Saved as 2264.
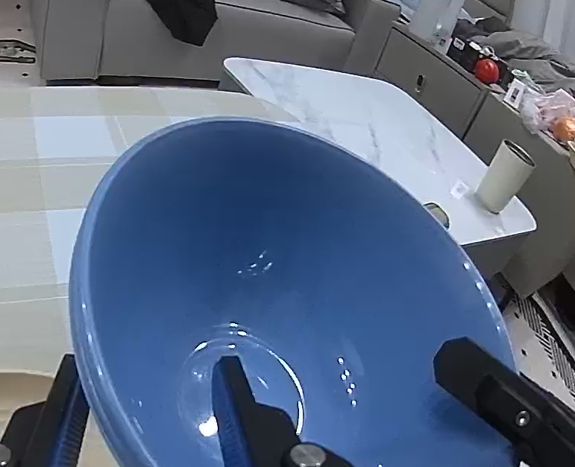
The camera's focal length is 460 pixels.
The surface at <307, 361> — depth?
21.4 centimetres
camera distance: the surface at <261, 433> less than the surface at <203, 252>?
yes
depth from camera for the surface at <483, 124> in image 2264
184.9 centimetres
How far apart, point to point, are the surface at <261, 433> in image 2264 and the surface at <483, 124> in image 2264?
203.3 centimetres
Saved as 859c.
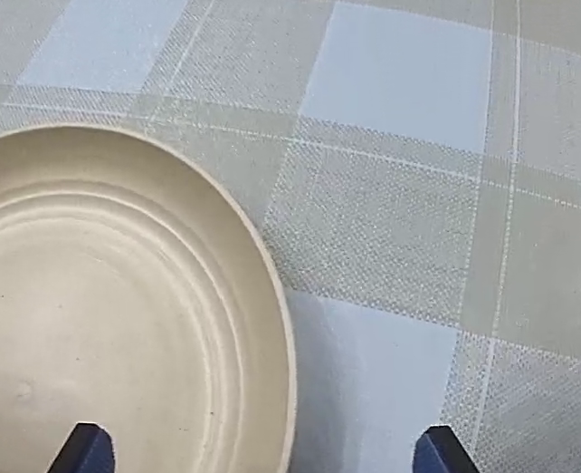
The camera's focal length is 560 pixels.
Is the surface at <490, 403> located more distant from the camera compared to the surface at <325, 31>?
no
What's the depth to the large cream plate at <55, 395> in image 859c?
18.7 centimetres
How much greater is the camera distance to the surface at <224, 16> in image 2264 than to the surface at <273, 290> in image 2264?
171.4 centimetres
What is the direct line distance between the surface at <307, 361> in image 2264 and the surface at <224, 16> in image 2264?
203.3 centimetres
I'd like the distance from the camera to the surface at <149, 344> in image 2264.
16.0 centimetres
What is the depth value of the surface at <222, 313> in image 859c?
19.7 centimetres
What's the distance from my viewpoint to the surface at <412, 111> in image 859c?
23.1 centimetres
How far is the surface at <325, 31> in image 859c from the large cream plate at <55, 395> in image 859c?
20.1 centimetres
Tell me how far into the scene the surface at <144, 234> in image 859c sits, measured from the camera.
21.4 centimetres
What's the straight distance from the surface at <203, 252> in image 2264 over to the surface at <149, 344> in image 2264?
5.0 centimetres
